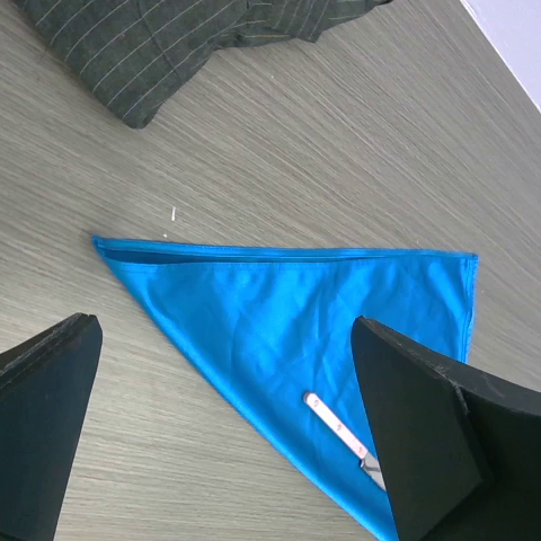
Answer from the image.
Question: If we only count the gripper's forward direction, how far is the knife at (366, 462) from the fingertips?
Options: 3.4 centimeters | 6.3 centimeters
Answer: 6.3 centimeters

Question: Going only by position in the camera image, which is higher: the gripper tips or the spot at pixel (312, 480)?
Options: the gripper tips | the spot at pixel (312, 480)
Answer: the gripper tips

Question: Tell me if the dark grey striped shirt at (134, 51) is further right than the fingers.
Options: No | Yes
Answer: No

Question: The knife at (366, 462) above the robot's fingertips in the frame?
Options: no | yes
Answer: no

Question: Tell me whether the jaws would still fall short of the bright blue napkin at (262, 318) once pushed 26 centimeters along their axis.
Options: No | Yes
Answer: No

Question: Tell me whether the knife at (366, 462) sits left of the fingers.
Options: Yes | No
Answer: No

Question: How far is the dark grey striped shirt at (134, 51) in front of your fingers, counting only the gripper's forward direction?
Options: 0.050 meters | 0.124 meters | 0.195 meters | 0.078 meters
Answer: 0.195 meters

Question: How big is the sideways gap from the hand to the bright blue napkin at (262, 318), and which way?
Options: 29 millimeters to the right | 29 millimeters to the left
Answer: 29 millimeters to the right

